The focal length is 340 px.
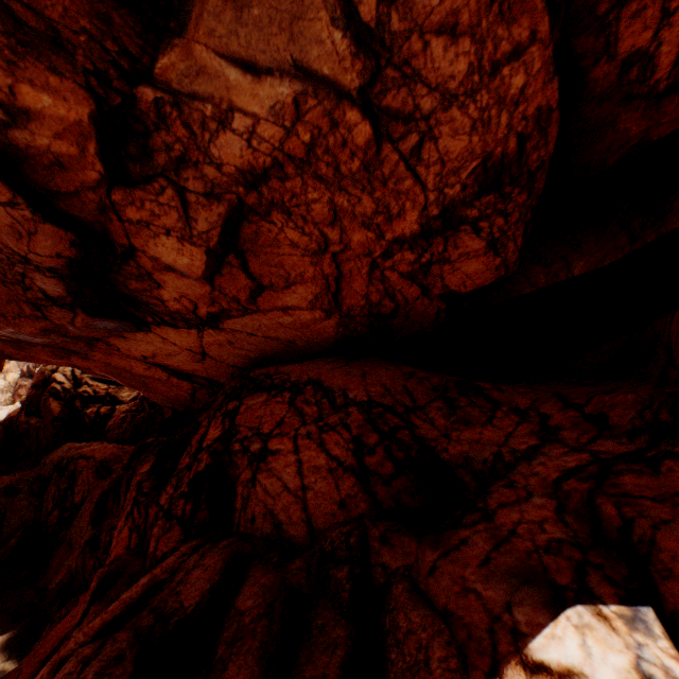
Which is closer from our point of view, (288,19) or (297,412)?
(288,19)

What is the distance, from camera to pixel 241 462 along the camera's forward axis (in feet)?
20.3

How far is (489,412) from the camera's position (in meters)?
5.72

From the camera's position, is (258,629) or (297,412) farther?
(297,412)

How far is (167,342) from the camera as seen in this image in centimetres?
966

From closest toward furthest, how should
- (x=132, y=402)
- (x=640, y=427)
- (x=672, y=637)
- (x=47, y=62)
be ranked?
1. (x=672, y=637)
2. (x=640, y=427)
3. (x=47, y=62)
4. (x=132, y=402)

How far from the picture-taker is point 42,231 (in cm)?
641

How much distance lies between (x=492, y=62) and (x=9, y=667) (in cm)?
2516

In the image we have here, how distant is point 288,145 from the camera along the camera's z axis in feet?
17.6

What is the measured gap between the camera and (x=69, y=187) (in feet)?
19.7

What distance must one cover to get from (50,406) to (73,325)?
110 ft

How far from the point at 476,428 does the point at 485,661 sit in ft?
9.71

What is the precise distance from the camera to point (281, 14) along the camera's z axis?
4.68m

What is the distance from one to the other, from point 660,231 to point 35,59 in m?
10.1

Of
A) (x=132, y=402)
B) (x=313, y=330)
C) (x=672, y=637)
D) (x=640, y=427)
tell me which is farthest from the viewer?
(x=132, y=402)

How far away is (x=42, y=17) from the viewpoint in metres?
4.71

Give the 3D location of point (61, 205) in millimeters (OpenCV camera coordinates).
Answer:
(-5037, -2427, 6141)

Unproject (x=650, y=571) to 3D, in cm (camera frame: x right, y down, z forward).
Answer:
(314, 234, 343)

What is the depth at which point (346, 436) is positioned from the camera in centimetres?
561

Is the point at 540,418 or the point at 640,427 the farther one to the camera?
the point at 540,418

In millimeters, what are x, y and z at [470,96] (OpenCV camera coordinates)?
(1848, -3435, 4789)

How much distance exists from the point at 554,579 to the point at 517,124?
587 cm

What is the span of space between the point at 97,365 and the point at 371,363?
9.88m
